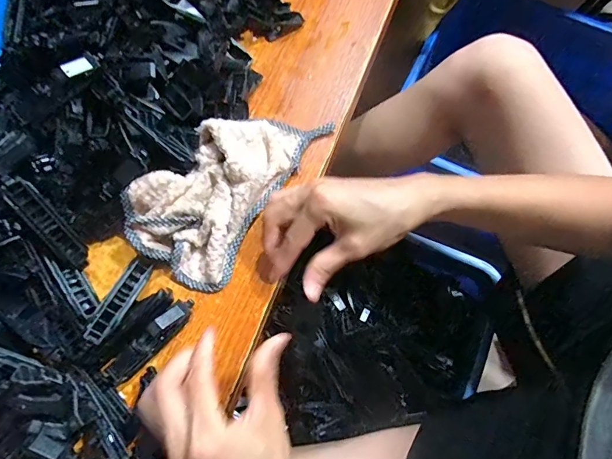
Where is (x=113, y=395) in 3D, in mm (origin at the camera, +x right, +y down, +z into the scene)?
(-146, 127, 330)

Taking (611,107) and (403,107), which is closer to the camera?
(403,107)

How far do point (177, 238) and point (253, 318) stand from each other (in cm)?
9.0

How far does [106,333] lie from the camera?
0.330m

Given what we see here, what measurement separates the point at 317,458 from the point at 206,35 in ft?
1.475

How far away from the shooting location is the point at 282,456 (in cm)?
26.7

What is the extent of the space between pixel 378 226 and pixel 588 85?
2.969 feet

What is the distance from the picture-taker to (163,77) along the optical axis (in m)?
0.378

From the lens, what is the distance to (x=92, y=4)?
1.209 ft

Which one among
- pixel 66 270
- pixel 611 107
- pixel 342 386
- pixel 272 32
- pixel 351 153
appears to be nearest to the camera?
pixel 66 270

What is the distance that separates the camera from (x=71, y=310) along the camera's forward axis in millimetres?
339

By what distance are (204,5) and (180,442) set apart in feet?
1.244

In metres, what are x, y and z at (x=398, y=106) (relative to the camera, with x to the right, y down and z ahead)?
(0.103, -0.137, 0.470)

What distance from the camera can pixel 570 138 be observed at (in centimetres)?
41.8

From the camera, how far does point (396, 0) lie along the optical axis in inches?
17.01

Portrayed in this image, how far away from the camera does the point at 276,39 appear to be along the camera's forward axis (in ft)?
1.421

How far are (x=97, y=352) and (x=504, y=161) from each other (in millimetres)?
428

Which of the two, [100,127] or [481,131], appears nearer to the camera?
[100,127]

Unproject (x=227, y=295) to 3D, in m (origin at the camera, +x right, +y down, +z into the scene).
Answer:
(-0.064, 0.055, 0.354)

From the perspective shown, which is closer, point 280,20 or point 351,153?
point 280,20

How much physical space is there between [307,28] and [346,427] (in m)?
0.525

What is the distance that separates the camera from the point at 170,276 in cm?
36.3

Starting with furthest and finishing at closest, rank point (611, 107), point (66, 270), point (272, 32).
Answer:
point (611, 107) → point (272, 32) → point (66, 270)
